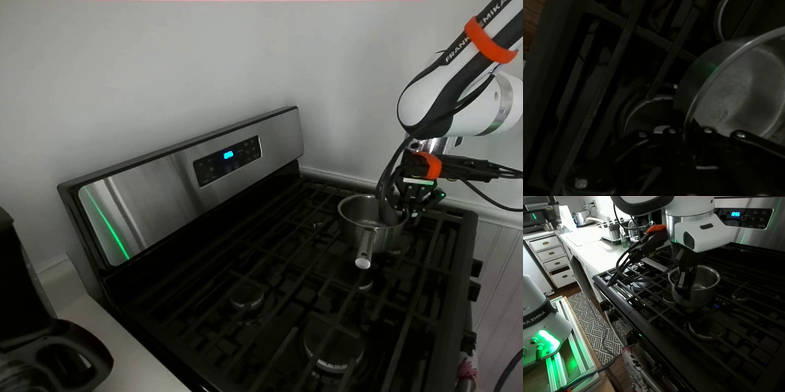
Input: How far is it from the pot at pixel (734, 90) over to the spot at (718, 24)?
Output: 8.4 centimeters
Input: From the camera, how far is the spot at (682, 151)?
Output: 9.9 centimeters
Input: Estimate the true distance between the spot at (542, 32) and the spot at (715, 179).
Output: 18.9 centimeters
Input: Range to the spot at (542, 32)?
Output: 18.3 centimeters
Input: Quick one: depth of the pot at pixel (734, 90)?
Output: 22.0 centimeters
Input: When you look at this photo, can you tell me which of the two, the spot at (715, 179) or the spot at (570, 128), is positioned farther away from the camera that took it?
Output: The spot at (570, 128)
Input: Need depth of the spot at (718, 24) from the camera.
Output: 24.4 centimeters
